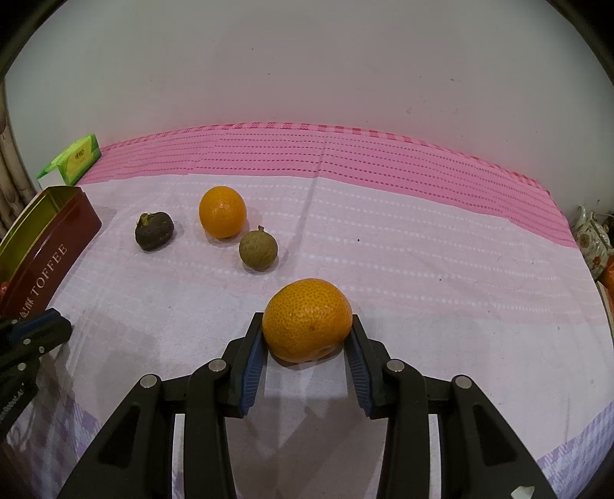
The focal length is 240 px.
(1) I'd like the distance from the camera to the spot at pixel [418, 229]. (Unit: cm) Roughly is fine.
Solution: 18cm.
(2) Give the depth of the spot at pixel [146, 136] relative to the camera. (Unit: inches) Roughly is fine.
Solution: 13in.
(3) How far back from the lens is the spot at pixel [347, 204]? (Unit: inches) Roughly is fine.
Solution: 8in.
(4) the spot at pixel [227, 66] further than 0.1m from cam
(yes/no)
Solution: Yes.
